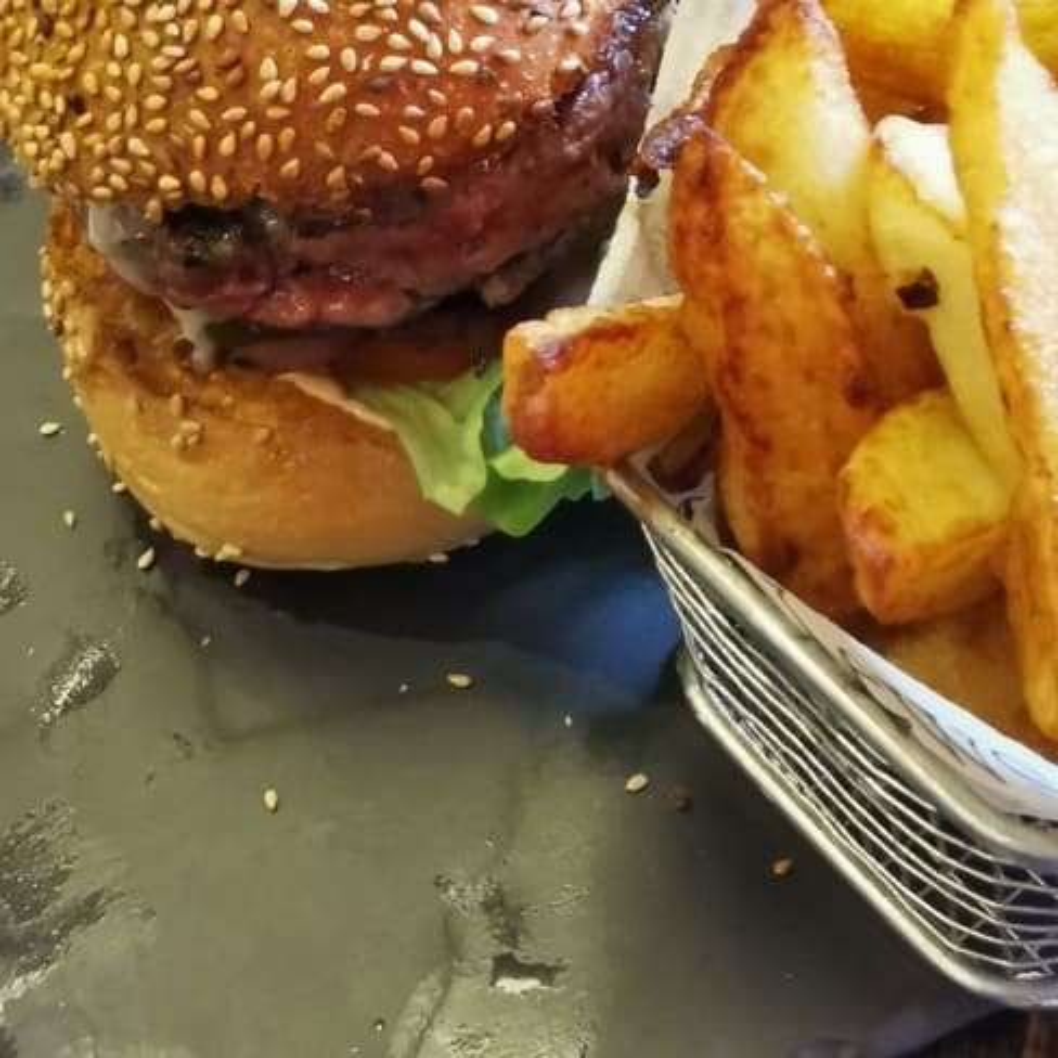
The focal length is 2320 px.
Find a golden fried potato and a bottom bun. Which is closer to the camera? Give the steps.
Golden fried potato: pixel (770, 365), depth: about 30.4 cm
Bottom bun: pixel (230, 436), depth: about 42.0 cm
Comparison: 30.4 < 42.0
Closer: golden fried potato
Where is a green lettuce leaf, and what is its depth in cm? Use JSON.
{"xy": [473, 452], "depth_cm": 40.5}
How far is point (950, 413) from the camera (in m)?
0.301
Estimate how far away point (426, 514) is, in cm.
42.6
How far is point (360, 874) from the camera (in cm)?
39.9
